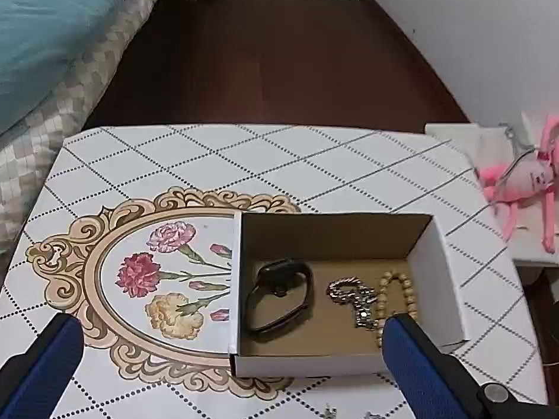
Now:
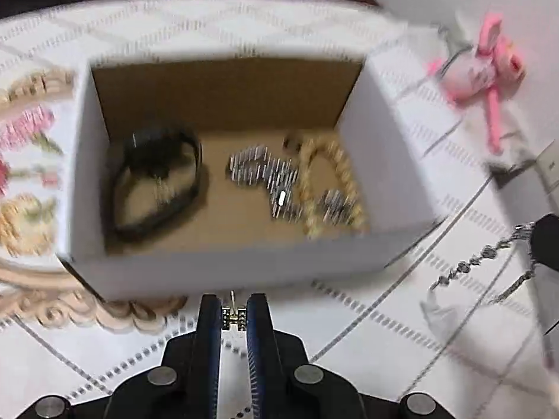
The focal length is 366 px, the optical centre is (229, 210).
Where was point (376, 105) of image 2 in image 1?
[436, 248]
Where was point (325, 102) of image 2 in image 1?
[401, 243]
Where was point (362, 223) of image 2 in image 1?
hidden
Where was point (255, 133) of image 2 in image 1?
[348, 263]
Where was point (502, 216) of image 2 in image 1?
[531, 323]
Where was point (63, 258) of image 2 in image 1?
[231, 355]
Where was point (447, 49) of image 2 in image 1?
[513, 150]
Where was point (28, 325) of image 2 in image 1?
[176, 388]
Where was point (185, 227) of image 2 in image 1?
[296, 331]
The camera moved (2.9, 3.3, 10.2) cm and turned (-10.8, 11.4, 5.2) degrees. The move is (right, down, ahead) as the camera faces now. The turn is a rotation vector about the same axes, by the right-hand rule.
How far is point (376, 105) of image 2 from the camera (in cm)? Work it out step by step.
Same point in image 1: (436, 248)
Lens distortion: too large to triangulate
Depth by eye ≈ 21.1 cm
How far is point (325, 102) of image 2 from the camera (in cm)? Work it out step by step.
Same point in image 1: (401, 243)
Lens distortion: too large to triangulate
Depth by eye ≈ 24.5 cm
